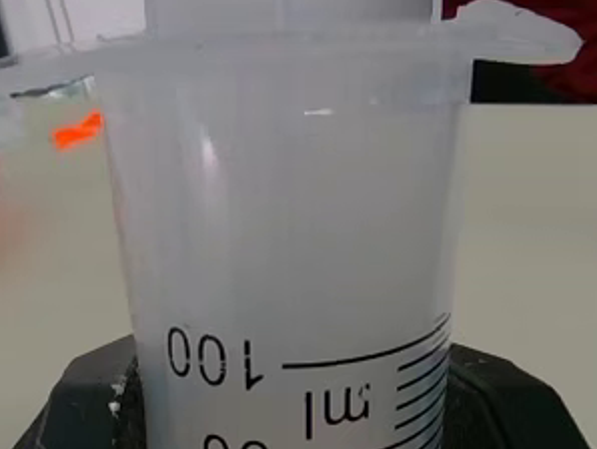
3D dist the spot at pixel (287, 305) to the spot at pixel (317, 109): 17mm
measured distance the spot at pixel (387, 129) to the spot at pixel (257, 435): 30mm
range the spot at pixel (433, 319) to the spot at pixel (295, 133): 23mm
the spot at pixel (287, 305) range from camera: 69mm
depth to the spot at pixel (295, 133): 67mm
lens-to-spot at pixel (257, 435) distance: 72mm
